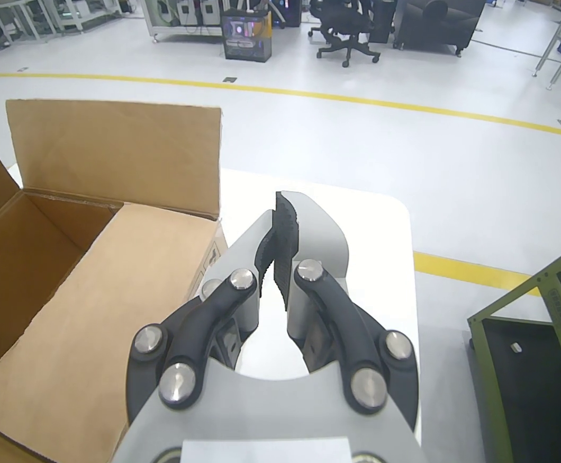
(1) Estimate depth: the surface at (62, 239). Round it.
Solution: 37 centimeters
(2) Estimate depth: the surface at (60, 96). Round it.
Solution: 210 centimeters
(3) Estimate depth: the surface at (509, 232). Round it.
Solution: 122 centimeters
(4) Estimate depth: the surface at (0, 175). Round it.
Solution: 29 centimeters
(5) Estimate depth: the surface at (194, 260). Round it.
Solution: 26 centimeters
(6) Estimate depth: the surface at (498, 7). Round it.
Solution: 403 centimeters
